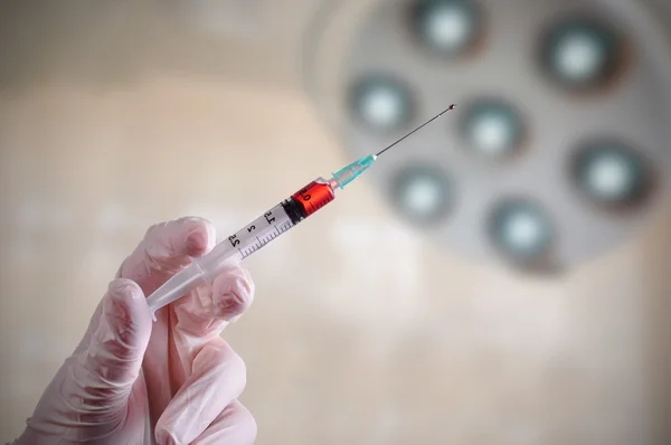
1. depth from camera for the syringe at pixel column 263, row 228
Depth: 342 mm.
2. Find the real distance, not the image one, between the surface at column 262, row 301 and the syringe at pixel column 263, row 228.
I get 124 mm.
3. Report the depth value at the surface at column 149, row 181.
It's roughly 445 mm from the lens.
4. Quick one: depth of the surface at column 262, row 301?
About 460 mm from the camera.
5. Say whether the surface at column 220, row 46 is located less than 200 mm from the camera that shot this.
no
6. how far away is the surface at column 211, row 13 from the camera in this shot
Depth: 458 mm.
